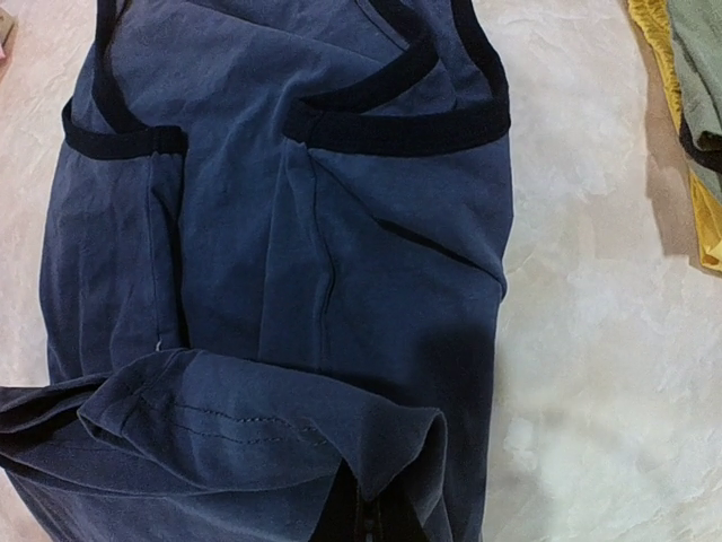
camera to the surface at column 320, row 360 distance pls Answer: It's 15.9 cm away.
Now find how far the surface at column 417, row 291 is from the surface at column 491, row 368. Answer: Somewhere around 4.6 cm.
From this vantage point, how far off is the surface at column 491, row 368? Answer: 15.4 cm, roughly.
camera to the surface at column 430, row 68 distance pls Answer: It's about 16.5 cm away.
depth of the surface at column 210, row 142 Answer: I'd say 19.0 cm.
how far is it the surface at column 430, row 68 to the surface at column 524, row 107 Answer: Approximately 5.5 cm.
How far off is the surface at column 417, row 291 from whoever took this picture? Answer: 15.9 cm or so.
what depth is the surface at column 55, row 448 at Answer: 14.1 cm, roughly.
